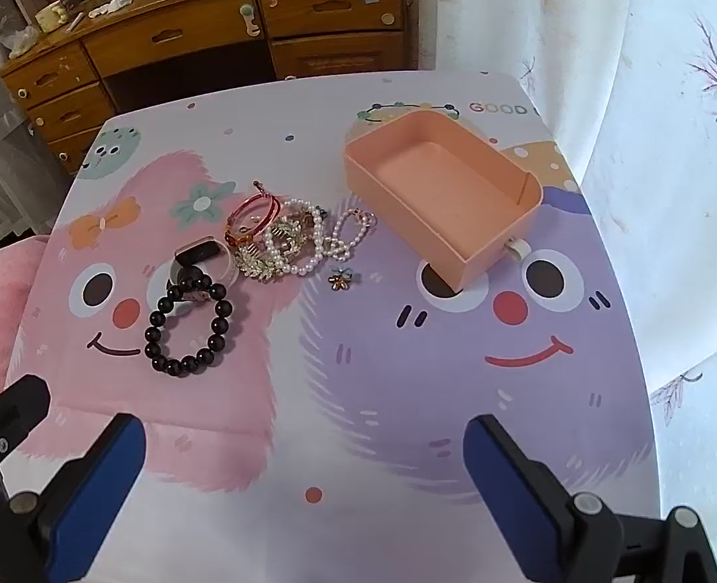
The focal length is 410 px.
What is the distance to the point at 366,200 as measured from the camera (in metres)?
0.403

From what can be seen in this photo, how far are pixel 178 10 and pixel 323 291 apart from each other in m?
0.861

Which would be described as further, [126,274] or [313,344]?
[126,274]

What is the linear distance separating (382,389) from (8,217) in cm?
163.1

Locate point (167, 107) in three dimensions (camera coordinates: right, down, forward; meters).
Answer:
(-0.291, -0.294, 0.536)

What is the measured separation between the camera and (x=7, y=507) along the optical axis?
0.051 metres

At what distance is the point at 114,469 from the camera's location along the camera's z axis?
3.25 inches

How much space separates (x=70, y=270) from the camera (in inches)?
15.40

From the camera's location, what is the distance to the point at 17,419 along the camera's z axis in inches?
3.76

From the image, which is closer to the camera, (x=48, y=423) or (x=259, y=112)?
(x=48, y=423)

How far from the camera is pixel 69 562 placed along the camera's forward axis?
53mm

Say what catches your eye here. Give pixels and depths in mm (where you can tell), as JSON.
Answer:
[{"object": "empty peach box", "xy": [442, 194], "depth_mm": 407}, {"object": "dark bead bracelet", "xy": [189, 328]}, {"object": "small flower charm", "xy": [340, 278], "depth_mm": 364}]

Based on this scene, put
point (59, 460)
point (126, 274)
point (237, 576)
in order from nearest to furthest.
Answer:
point (237, 576), point (59, 460), point (126, 274)

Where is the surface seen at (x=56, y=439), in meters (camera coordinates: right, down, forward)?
(-0.289, 0.145, 0.293)

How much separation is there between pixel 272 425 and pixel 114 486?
9.02 inches

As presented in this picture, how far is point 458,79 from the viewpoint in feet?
1.721

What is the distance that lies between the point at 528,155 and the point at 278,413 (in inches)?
15.67

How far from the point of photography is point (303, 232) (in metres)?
0.385
